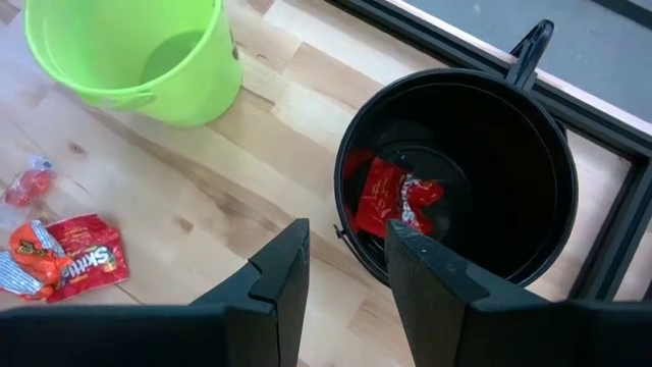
The off-center distance of the black bucket at (464, 174) from the gripper centerline is 12.1 centimetres to the right.
For alignment with the red candy at (392, 199), the direction of travel is right.
Looking down the gripper's axis, the fingertips are behind the black bucket at (464, 174) by 19.8 centimetres.
